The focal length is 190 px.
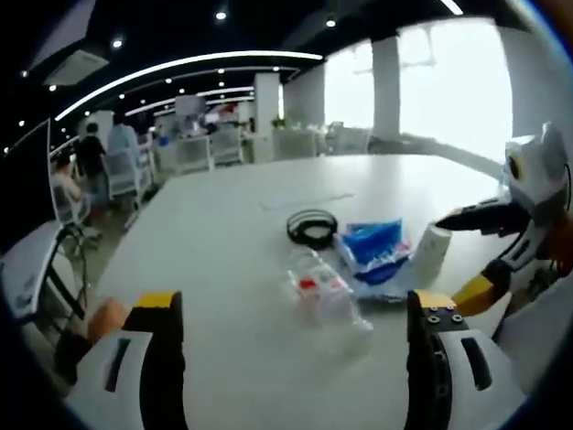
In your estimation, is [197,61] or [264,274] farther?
[197,61]

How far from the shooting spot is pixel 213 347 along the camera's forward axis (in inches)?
7.67

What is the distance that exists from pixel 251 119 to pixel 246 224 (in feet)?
18.37

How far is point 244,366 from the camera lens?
6.85 inches

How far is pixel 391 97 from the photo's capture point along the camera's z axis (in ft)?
7.31

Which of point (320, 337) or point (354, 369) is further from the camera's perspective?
point (320, 337)

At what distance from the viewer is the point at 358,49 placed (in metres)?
2.43

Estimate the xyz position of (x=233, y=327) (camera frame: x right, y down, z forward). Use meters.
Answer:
(-0.072, 0.152, 0.226)

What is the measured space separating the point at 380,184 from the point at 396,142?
1.94 metres

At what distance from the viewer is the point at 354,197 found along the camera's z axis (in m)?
0.60

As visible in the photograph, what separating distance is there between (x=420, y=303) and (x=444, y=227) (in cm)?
18.4

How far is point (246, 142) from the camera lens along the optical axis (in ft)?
10.00

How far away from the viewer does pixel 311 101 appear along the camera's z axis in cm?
445.3

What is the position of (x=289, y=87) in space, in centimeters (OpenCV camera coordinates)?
(7.3, -428.1, 552.9)

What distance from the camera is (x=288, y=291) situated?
28.5 centimetres

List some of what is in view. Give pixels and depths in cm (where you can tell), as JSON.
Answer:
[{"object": "clear plastic bottle", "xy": [320, 294]}, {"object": "white paper cup", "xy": [430, 251], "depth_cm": 26.2}, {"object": "blue tissue pack", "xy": [372, 243], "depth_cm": 31.3}, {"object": "thin white strip", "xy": [304, 196], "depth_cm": 62.0}, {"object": "round white table", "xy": [221, 234], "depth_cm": 43.6}, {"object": "coiled black cable", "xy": [312, 227]}]

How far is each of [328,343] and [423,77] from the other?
9.642ft

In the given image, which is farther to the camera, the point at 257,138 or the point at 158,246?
the point at 257,138
